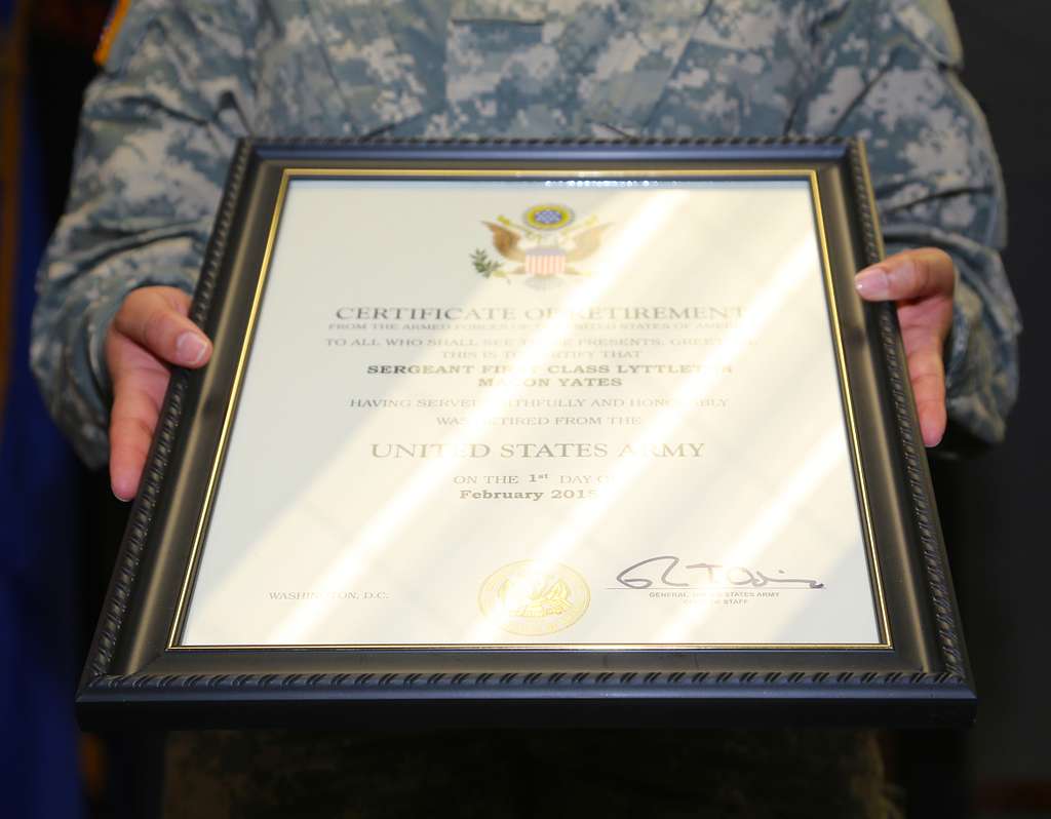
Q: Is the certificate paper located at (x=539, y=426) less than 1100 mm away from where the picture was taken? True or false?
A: True
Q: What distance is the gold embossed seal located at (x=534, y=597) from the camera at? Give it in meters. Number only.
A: 0.481
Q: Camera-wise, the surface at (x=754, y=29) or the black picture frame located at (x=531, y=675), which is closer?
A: black picture frame located at (x=531, y=675)
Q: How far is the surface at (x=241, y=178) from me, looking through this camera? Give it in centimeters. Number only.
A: 59.2
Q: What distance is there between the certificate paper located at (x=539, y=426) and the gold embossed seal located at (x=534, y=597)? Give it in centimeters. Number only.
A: 6.7
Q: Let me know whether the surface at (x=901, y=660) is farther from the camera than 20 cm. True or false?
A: True
